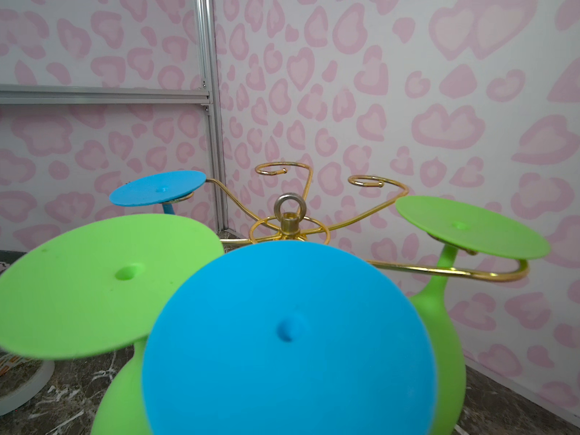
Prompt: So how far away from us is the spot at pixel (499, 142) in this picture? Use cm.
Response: roughly 36.6 cm

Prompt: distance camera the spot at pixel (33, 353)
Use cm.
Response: roughly 6.4 cm

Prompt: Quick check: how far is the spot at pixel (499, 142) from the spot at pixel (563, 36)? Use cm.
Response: roughly 12.3 cm

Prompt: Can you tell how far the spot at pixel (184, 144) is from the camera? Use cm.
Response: roughly 70.1 cm

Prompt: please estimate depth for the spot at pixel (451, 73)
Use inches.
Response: roughly 14.9 in

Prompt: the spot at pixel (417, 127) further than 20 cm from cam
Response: yes

